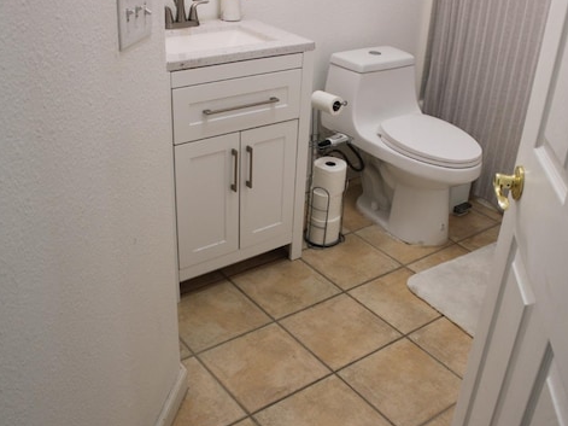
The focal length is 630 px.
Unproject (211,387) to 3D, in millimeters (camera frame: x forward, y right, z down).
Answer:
(1911, -220, 533)

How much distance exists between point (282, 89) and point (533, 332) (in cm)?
141

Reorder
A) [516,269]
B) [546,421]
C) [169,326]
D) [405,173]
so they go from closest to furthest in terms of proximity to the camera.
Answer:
[546,421]
[516,269]
[169,326]
[405,173]

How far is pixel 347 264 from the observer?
2554mm

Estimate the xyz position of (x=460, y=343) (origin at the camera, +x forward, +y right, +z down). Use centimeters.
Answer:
(213, 61, 45)

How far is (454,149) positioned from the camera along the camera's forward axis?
8.21ft

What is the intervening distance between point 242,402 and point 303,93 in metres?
1.09

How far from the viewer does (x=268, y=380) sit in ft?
6.36

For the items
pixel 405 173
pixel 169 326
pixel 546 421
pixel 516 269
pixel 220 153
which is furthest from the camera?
pixel 405 173

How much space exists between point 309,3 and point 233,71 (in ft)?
2.62

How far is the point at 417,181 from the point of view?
101 inches

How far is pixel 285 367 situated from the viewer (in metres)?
2.00

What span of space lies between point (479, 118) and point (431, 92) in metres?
0.33

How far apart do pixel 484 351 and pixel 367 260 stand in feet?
4.16

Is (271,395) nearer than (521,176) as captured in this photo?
No

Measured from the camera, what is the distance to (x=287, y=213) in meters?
2.45

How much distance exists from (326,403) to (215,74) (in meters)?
1.08

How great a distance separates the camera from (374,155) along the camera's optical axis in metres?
2.65

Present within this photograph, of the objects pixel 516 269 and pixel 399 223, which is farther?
pixel 399 223

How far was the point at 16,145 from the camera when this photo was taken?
83 cm

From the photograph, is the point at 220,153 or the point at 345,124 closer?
the point at 220,153

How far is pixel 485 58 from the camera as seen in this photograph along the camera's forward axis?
280 centimetres

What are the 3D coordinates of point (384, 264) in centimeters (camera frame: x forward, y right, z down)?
(257, 41, 21)
